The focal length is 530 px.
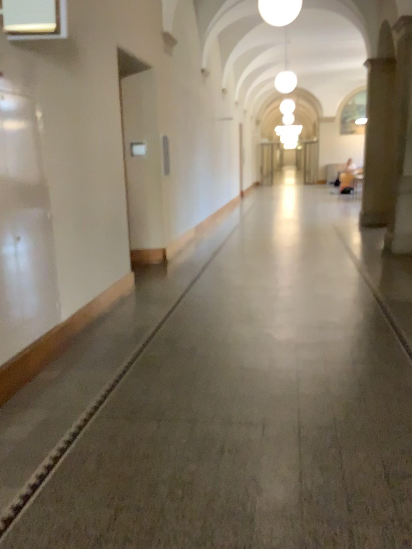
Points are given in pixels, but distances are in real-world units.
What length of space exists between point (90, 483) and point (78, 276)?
2494 millimetres

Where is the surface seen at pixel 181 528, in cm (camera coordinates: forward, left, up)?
(216, 10, -104)

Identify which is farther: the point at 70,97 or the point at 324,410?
the point at 70,97

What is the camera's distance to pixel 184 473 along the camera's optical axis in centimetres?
254

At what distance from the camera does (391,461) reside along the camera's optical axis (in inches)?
102

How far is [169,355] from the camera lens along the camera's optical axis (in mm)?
4092

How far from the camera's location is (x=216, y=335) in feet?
14.8

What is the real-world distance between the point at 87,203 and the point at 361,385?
9.59 feet

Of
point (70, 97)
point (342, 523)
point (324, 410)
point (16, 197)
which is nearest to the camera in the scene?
point (342, 523)

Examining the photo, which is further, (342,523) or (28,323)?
(28,323)

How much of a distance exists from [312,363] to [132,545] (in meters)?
2.12

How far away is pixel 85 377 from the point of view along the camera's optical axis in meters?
3.70

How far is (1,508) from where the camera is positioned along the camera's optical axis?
7.66 ft

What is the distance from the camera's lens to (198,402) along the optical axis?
3.30 m

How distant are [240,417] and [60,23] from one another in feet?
8.73

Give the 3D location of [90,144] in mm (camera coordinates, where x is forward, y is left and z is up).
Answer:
(5016, 1083, 1224)

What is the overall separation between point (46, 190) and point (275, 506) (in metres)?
2.86

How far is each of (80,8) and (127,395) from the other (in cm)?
338

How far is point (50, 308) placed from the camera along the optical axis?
4190 millimetres

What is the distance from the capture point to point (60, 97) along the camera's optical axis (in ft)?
14.3

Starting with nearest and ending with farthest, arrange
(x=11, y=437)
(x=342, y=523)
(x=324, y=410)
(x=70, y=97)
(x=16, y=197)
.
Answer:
1. (x=342, y=523)
2. (x=11, y=437)
3. (x=324, y=410)
4. (x=16, y=197)
5. (x=70, y=97)

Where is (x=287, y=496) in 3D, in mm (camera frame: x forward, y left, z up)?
(2344, -363, -985)
